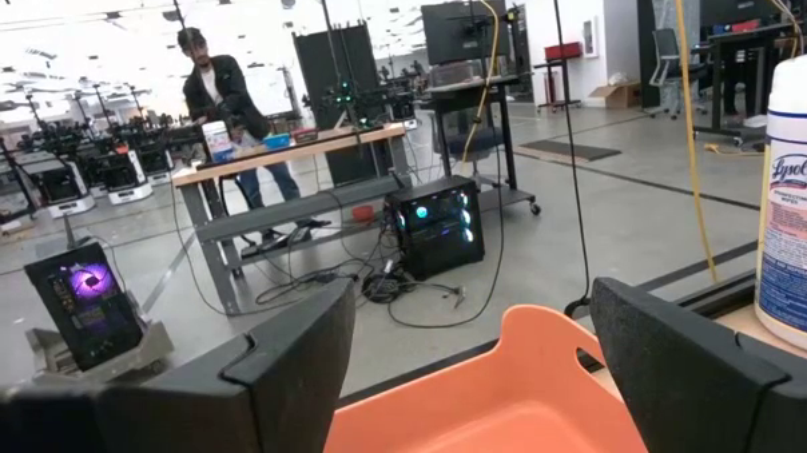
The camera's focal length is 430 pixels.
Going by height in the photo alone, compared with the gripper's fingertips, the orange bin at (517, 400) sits lower.
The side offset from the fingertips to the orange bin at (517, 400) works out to 5.4 centimeters right.
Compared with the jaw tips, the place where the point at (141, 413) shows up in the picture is lower.
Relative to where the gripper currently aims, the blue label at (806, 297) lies 22.8 centimeters right and 8.6 centimeters down.
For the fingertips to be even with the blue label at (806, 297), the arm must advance 14.3 centimeters.
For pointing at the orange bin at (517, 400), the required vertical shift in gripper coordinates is down.
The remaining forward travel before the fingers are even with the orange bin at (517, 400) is 16.0 centimeters.
